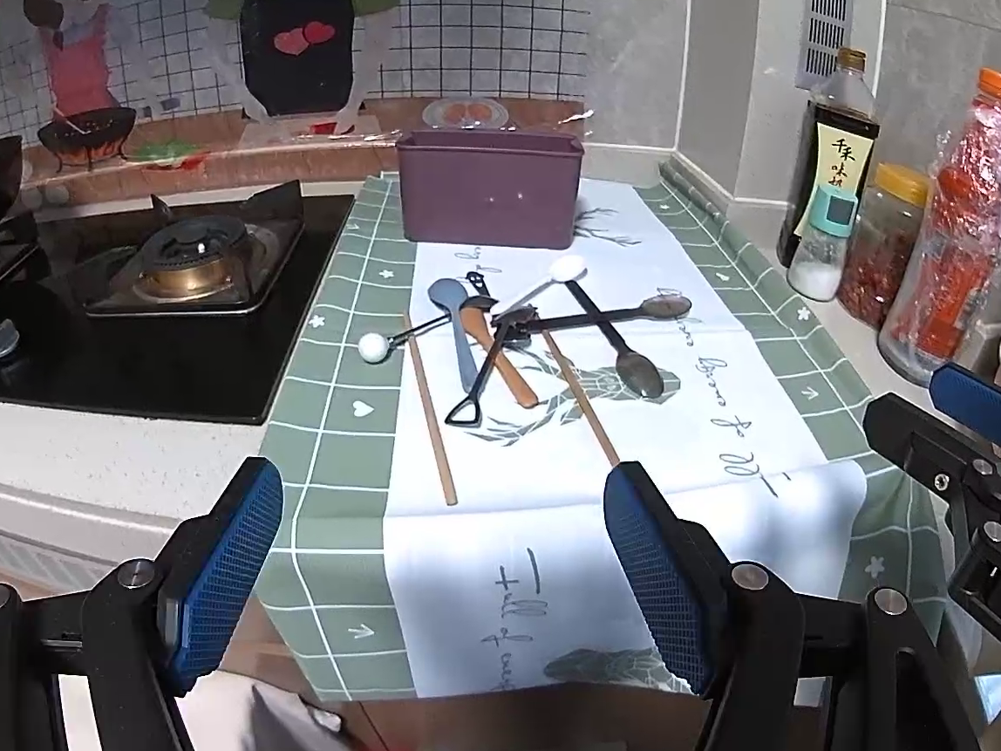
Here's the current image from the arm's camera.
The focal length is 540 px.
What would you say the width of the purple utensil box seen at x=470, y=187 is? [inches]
7.2 in
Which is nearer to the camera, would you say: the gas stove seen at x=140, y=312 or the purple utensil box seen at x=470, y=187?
The gas stove
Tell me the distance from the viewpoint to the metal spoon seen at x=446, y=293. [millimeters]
468 mm
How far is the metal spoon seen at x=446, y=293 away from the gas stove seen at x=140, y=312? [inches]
11.4 in
